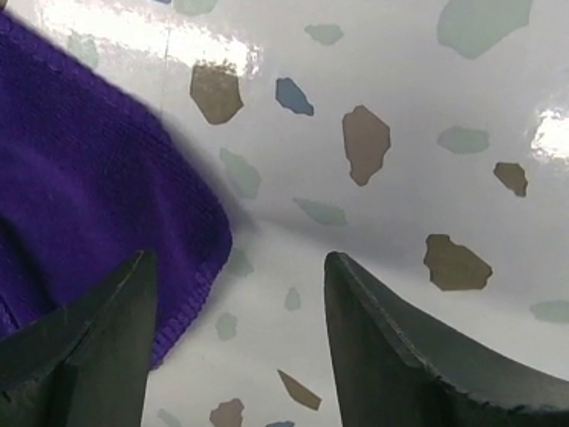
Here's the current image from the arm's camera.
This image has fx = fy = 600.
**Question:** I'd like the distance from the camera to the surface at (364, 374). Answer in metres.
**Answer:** approximately 0.107m

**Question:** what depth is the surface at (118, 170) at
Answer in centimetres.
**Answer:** approximately 16.8cm

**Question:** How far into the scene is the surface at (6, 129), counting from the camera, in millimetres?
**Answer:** approximately 167mm

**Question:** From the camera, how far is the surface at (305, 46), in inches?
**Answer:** approximately 5.7in

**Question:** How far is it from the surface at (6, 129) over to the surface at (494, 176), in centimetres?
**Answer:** approximately 13.2cm

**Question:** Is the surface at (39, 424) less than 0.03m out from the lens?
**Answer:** nope

